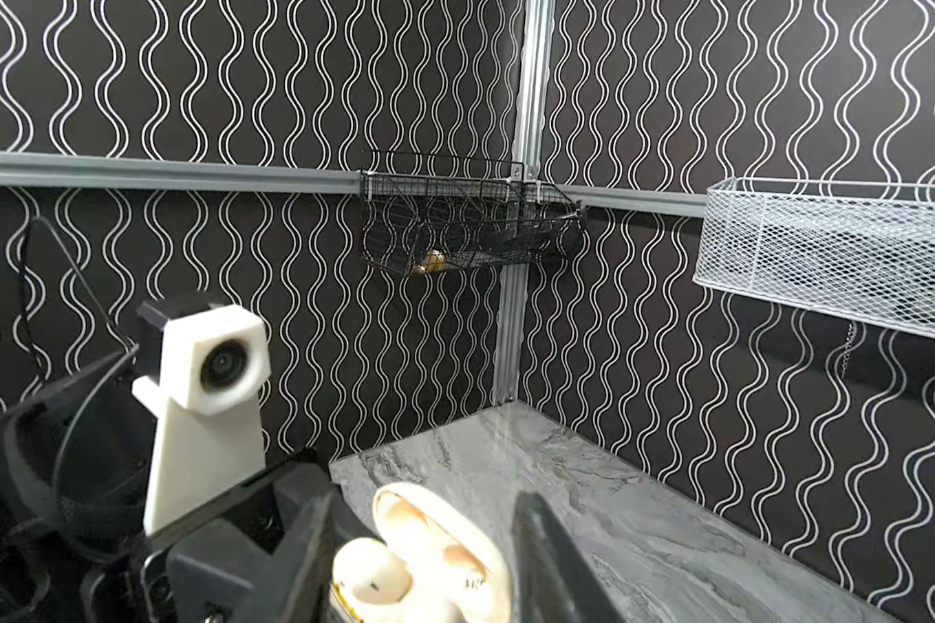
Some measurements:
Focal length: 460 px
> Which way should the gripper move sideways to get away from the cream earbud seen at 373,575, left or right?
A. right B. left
A
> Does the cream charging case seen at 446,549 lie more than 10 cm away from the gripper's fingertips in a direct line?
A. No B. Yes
A
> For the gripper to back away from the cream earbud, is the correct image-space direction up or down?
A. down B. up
B
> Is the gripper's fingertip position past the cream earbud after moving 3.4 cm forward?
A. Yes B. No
A
